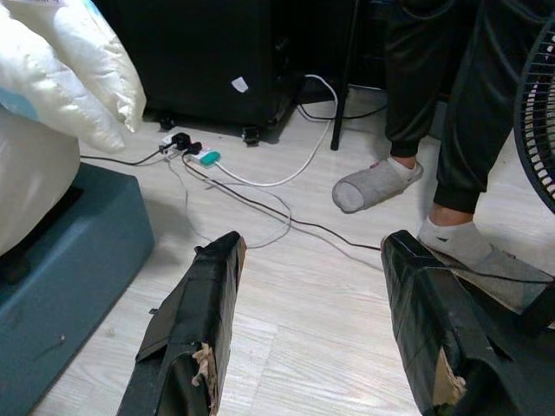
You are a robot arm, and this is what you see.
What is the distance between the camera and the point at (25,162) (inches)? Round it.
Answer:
Somewhere near 16 in.
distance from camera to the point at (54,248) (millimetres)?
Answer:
Depth: 492 mm.
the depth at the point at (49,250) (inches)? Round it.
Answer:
Its depth is about 19 in.
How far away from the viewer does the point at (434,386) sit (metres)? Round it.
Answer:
About 0.07 m from the camera.
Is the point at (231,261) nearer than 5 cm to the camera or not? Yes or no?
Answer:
no
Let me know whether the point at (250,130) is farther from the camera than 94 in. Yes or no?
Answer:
no
